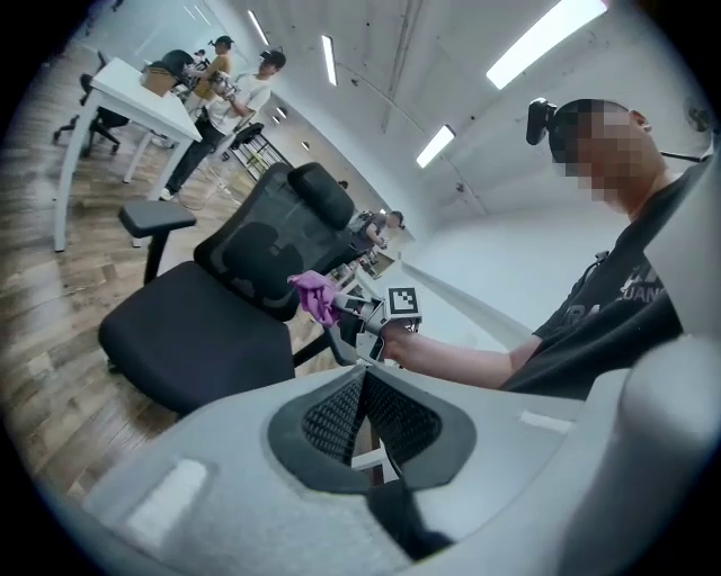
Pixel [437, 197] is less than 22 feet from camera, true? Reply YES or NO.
YES.
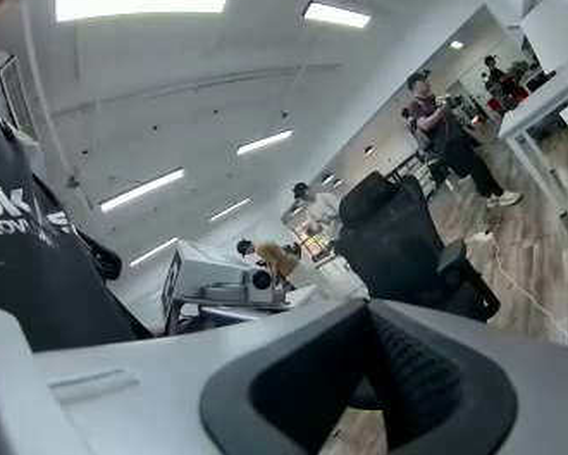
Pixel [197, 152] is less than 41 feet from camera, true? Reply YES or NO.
YES.
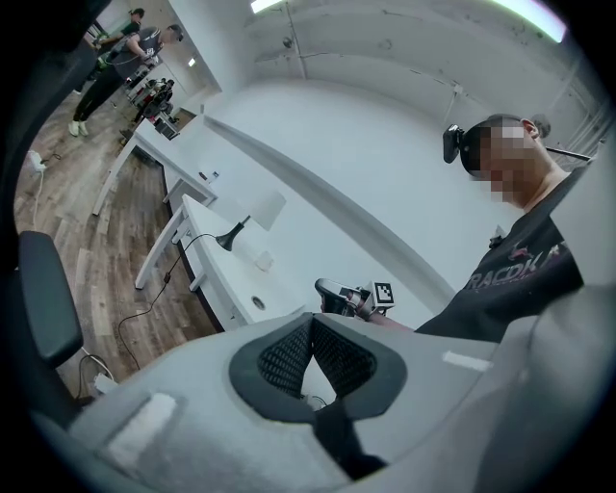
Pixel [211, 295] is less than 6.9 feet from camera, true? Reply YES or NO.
YES.
